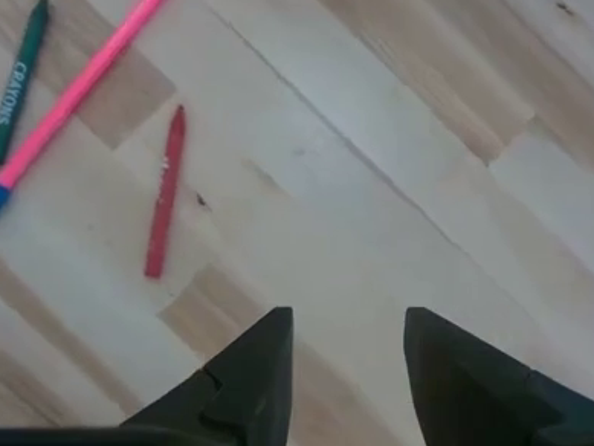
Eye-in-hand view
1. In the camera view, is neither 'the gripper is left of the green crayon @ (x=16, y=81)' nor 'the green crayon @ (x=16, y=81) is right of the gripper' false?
no
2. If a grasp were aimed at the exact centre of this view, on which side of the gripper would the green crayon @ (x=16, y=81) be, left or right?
left
